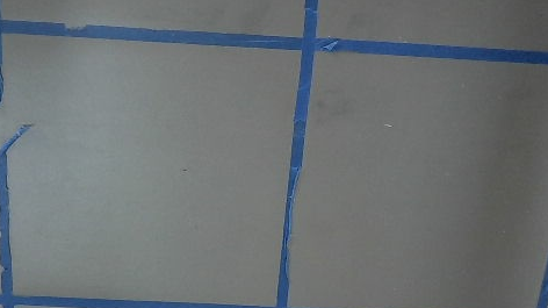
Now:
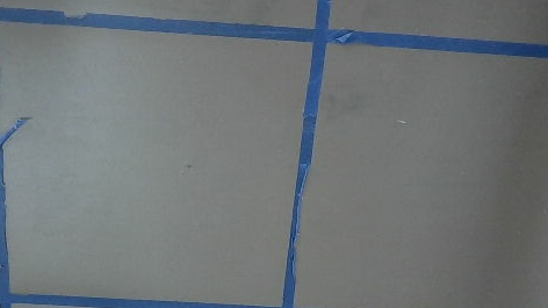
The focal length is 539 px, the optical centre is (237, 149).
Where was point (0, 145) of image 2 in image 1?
[4, 152]
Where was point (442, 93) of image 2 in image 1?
[426, 98]
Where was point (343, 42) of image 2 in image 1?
[330, 50]
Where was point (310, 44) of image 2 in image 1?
[299, 52]
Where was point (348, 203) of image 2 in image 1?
[339, 205]
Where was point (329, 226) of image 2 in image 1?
[320, 226]
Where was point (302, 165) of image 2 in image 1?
[293, 168]
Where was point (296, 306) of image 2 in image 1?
[290, 305]
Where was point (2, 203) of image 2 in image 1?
[6, 208]
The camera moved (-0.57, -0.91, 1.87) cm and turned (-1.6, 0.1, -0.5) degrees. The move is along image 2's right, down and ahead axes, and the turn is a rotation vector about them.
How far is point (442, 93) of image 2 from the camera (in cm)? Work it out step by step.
In image 1: (426, 98)
Lens distortion: small
With the camera's turn undone = (426, 98) rotated by (1.6, -0.1, 0.5) degrees = (426, 84)
Parallax in x = 426 - 442 = -16 px
Pixels from centre = 426 - 237 = 189 px
Depth = (focal length * move right - pixels from centre * move ahead) / parallax = (539 * (-0.57) - 189 * 1.87) / (-16) = (-307.23 - 353.43) / (-16) = -660.66 / (-16) = 41.3 cm
